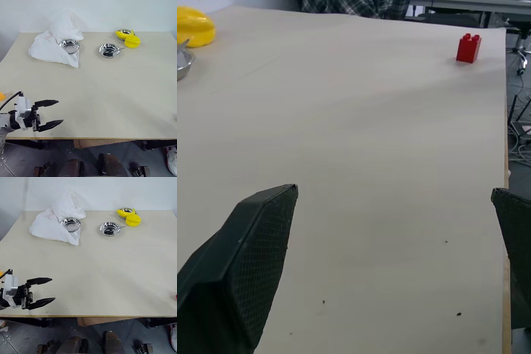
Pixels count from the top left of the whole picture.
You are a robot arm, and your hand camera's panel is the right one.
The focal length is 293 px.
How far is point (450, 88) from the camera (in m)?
0.439
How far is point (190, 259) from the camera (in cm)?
6.1
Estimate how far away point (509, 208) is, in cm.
9.1
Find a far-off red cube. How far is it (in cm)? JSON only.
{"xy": [469, 48], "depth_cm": 51.1}
